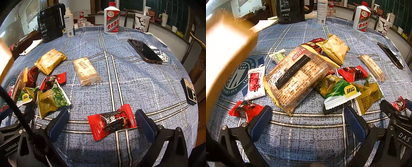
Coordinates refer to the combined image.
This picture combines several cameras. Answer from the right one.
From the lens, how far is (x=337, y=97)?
89 mm

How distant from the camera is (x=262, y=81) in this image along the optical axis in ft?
0.405

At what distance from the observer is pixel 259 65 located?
16.0cm

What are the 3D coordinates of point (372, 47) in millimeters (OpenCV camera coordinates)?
(235, -135, 233)

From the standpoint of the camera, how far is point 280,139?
3.38 inches

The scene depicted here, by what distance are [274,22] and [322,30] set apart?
0.287 metres

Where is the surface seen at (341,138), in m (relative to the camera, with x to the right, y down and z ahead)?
(0.042, 0.070, 0.087)

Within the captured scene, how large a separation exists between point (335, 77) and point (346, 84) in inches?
0.68

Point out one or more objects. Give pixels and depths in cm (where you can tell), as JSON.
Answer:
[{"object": "white-edged pea packet", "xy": [336, 91], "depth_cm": 9.1}, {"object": "gold-backed pea packet", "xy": [368, 96], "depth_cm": 10.0}, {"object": "long clear-wrapped biscuit pack", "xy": [297, 77]}]

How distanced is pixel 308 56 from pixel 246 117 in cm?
11.5

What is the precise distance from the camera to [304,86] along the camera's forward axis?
3.76 inches

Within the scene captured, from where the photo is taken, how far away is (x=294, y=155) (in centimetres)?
7.4

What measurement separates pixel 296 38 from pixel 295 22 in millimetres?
206

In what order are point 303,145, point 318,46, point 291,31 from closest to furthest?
point 303,145 → point 318,46 → point 291,31

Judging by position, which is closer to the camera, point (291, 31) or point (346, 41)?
point (346, 41)

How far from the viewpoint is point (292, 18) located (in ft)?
1.054

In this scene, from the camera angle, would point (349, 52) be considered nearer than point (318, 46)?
No

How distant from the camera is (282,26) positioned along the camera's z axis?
0.320m
